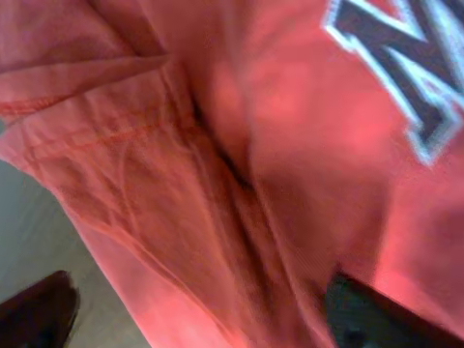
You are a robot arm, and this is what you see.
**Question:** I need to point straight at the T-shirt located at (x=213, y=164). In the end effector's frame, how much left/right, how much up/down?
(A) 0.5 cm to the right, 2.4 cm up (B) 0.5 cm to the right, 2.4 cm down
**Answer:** (A) 0.5 cm to the right, 2.4 cm up

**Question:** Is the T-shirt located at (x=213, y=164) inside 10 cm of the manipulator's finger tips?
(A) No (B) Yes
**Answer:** (B) Yes

